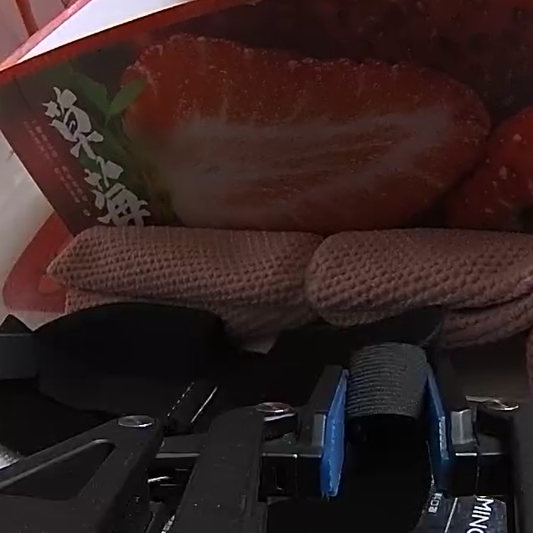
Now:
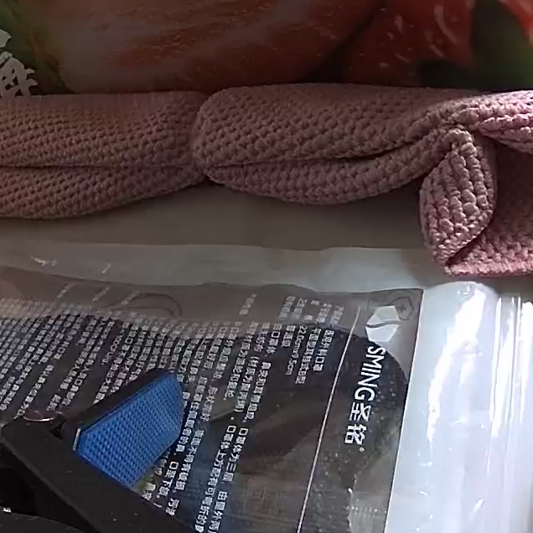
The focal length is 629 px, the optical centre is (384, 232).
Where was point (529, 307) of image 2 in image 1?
out of view
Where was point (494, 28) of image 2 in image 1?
out of view
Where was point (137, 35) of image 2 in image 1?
[250, 178]
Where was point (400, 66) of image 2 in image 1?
[504, 213]
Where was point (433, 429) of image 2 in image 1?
out of view
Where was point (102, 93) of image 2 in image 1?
[215, 229]
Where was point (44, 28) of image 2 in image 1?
[157, 165]
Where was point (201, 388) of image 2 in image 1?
hidden
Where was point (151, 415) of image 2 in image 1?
out of view
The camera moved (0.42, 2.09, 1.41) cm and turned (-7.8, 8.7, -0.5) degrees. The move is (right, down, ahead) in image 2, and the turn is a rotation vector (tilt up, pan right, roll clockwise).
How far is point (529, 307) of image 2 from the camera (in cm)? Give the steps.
In image 1: out of view, so can't triangulate
Depth: about 17.3 cm
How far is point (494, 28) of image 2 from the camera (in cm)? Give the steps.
In image 1: out of view, so can't triangulate
Depth: about 20.4 cm
